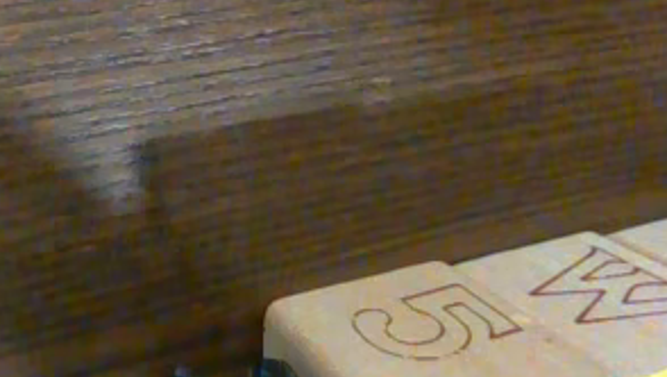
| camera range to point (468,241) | 11.5 cm |
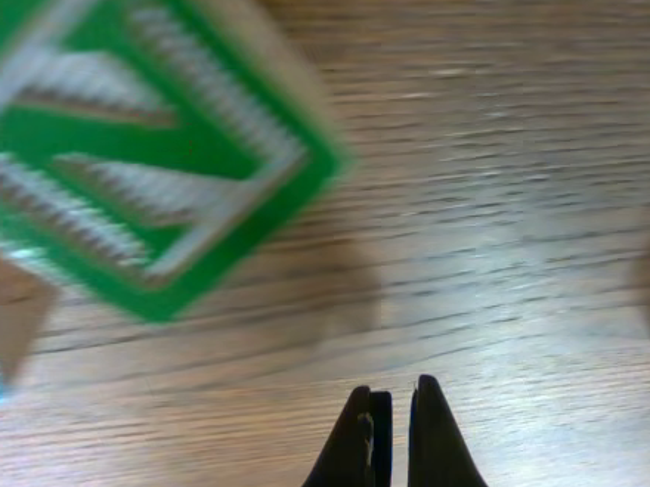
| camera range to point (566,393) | 12.6 cm |
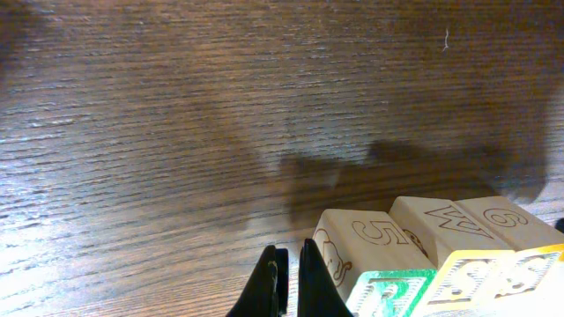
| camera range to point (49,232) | 8.6 cm |
